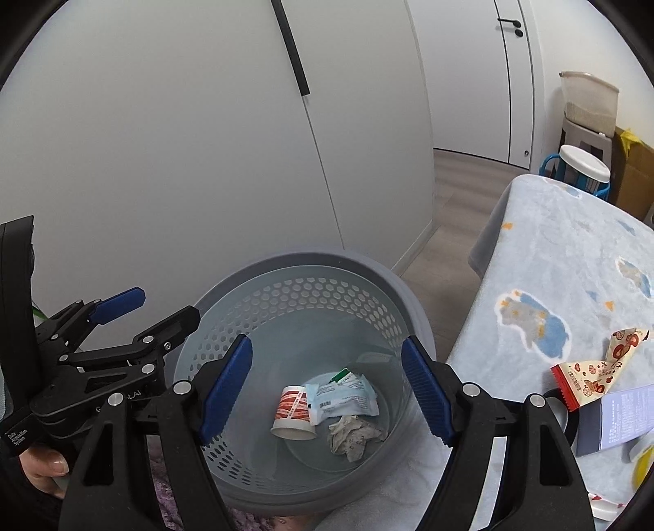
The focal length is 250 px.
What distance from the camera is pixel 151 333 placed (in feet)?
0.389

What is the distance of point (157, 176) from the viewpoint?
0.800 feet

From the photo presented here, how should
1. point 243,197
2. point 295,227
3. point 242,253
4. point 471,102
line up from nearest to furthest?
point 243,197 < point 242,253 < point 295,227 < point 471,102

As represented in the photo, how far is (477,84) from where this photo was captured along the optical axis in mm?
1004

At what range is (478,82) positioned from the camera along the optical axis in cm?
99.2

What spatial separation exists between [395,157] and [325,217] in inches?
11.36

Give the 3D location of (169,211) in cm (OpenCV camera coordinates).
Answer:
(-20.6, -8.1, 27.4)

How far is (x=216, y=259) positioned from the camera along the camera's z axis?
0.354 m

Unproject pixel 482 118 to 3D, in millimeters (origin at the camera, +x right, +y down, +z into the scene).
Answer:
(1000, -1002, 1154)

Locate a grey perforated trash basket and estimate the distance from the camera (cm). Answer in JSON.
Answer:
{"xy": [262, 270], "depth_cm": 29.5}

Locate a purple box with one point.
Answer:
(621, 417)

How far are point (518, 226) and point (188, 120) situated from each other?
1.461 feet

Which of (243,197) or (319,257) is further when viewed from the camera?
(243,197)

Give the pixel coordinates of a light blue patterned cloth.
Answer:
(572,262)

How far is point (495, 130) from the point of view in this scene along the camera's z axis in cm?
115.1

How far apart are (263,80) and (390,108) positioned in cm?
36.1

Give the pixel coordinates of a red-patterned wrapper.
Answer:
(597, 368)

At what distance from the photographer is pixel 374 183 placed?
1.874 feet

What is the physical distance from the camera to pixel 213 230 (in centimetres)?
33.4

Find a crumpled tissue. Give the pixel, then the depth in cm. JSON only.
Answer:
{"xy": [354, 435], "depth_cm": 31.6}

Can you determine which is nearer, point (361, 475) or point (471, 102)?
point (361, 475)

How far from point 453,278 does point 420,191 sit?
0.315 metres

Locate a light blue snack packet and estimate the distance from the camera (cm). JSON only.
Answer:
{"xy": [343, 394], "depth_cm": 35.0}
